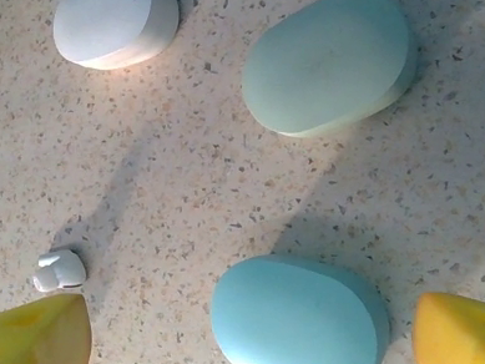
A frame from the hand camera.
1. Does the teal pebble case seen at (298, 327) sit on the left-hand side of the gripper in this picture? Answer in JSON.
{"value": false}
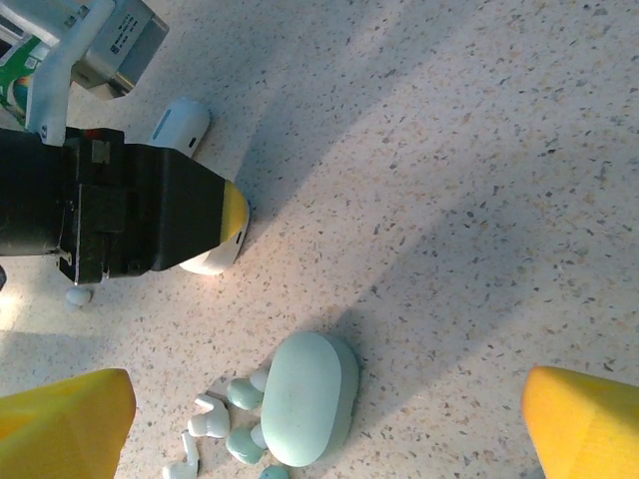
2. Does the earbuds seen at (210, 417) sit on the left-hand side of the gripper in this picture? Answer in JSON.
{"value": true}
